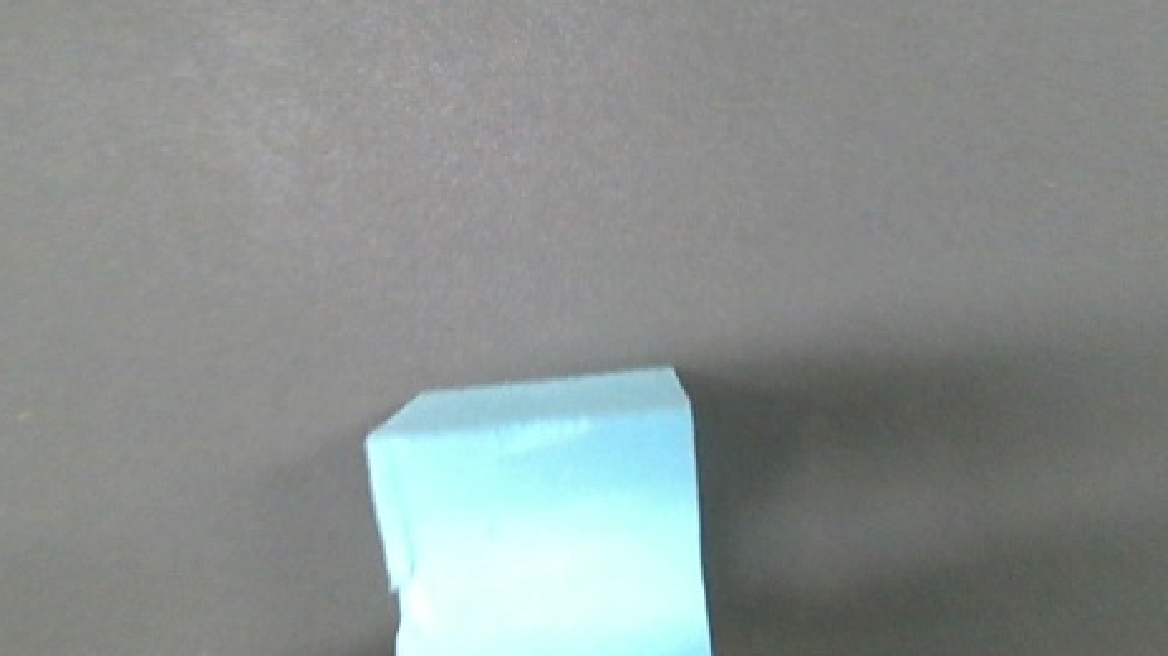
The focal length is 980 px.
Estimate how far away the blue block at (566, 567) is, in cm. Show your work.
Actual size: about 5.4 cm
Opposite edges: (391, 583), (700, 555)
Size in pixels = sqrt((700 - 391)^2 + (583 - 555)^2) = 310 px
Distance = focal length * actual size / size in pixels = 980 * 5.4 / 310 = 17.1 cm
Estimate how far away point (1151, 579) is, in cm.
22.4
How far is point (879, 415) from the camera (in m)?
0.220
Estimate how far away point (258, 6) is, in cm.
21.1
